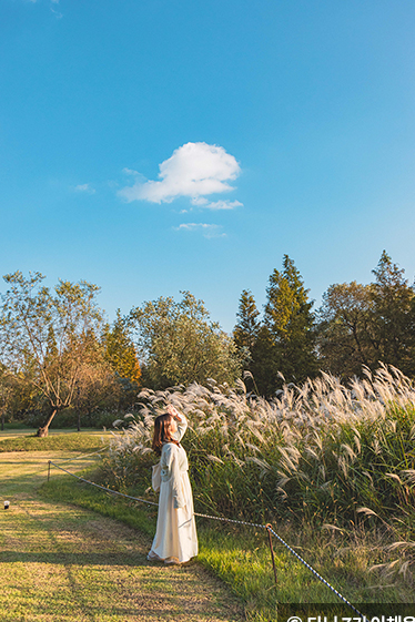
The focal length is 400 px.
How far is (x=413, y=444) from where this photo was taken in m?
4.87

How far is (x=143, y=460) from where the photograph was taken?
28.3 ft

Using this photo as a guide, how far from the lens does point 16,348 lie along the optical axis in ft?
67.8

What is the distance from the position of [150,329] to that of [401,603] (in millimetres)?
25459

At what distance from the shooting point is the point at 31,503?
8224mm

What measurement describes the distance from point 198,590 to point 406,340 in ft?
94.1

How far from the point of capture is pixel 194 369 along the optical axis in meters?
24.5

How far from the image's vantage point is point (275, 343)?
39.6 metres

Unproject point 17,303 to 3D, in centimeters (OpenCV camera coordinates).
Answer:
(-994, -38, 2096)

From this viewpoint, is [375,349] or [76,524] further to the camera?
[375,349]

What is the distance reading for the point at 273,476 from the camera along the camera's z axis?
18.3 feet

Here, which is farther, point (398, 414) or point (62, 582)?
point (398, 414)

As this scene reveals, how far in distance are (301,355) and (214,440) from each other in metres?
31.1

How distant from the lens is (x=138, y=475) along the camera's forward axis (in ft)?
27.7

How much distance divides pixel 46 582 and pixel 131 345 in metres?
44.7

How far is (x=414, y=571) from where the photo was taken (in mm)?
3693

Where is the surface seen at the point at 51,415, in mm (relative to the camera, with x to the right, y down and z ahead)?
(-8337, 5601, 21439)

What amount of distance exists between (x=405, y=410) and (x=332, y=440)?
1.03m

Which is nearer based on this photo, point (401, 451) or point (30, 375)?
point (401, 451)

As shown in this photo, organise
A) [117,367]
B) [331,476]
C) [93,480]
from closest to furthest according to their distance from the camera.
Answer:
[331,476] → [93,480] → [117,367]

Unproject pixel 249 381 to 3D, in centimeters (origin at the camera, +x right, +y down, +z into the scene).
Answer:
(374, 643, 3618)

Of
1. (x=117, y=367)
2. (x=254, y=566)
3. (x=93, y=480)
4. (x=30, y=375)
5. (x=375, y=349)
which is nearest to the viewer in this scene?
(x=254, y=566)

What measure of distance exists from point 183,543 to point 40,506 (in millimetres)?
4634
